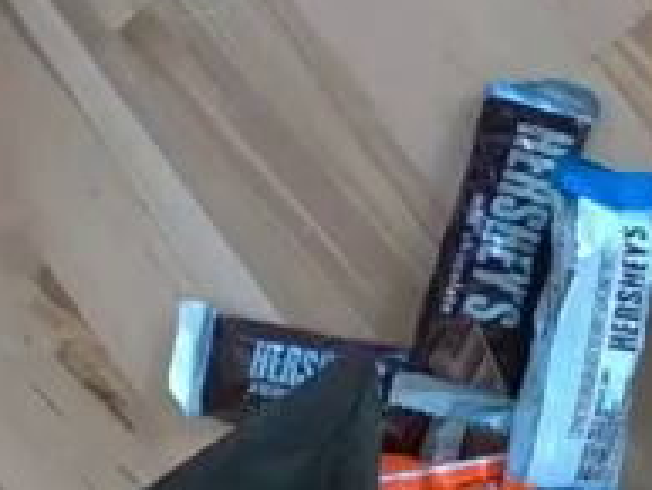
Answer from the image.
Q: What is the depth value of the spot at pixel x=528, y=359?
A: Maybe 26.5 centimetres.
Q: depth of the spot at pixel x=599, y=403
A: 25.8 centimetres, roughly.
Q: Say the depth of the spot at pixel x=592, y=464.
A: About 25.9 centimetres from the camera.
Q: Guess how far the spot at pixel x=25, y=427 is from the lens.
A: Depth: 31.7 centimetres.
Q: Depth estimate for the spot at pixel x=21, y=478, please.
A: Somewhere near 31.7 centimetres.
Q: How far is the spot at pixel x=315, y=234 from me, looking through this camera?
A: It's about 29.5 centimetres away.
Q: How far does the spot at pixel x=396, y=346 lie from the point of view of this shot?
A: 28.8 centimetres.
Q: For the log: distance between the spot at pixel x=25, y=427 and the spot at pixel x=592, y=464?
A: Approximately 15.6 centimetres.
